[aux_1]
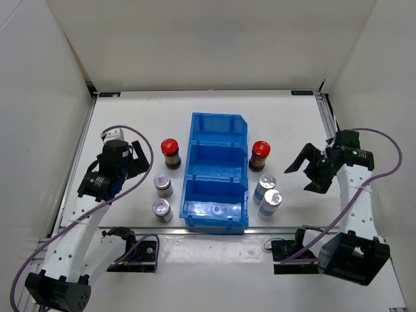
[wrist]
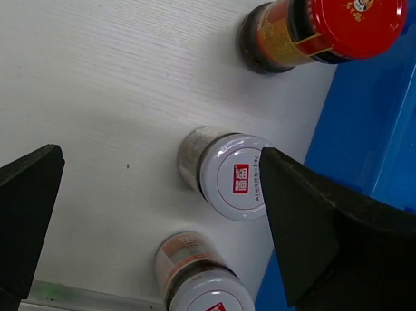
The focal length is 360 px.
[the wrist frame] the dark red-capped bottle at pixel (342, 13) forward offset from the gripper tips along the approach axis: 10.1 centimetres
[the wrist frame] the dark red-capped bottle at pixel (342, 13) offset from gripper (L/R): right 10.7 centimetres
